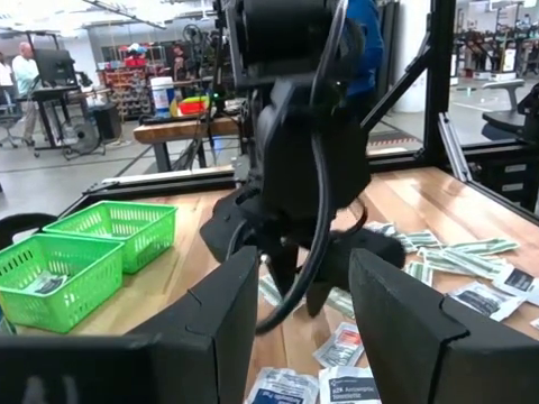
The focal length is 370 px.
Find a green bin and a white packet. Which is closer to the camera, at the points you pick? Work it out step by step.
Green bin: pixel (103, 219), depth ~ 58.5 cm
White packet: pixel (281, 386), depth ~ 29.2 cm
Compare the depths: 29.2 < 58.5
Closer to the camera: white packet
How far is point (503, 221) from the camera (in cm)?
51.5
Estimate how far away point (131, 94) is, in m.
4.66
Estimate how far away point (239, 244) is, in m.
0.26
